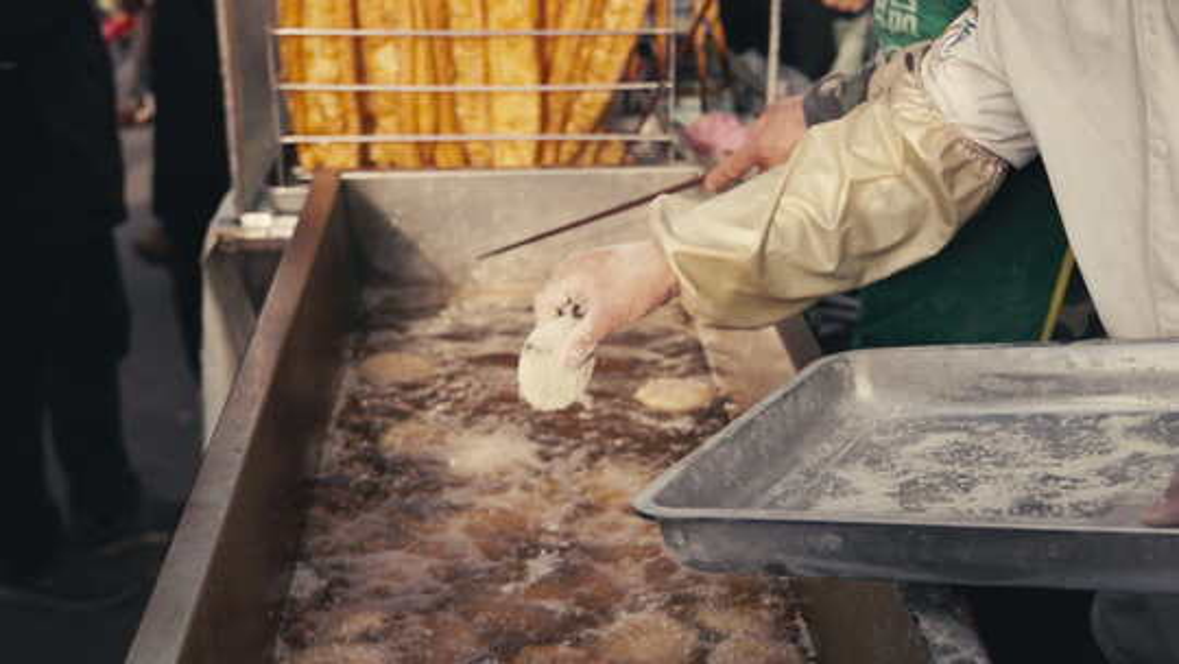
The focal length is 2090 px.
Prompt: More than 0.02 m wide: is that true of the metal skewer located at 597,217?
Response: nope

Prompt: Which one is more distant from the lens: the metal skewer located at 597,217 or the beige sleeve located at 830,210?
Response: The metal skewer, by depth.

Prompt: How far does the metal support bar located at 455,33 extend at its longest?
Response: 0.41 m, roughly.

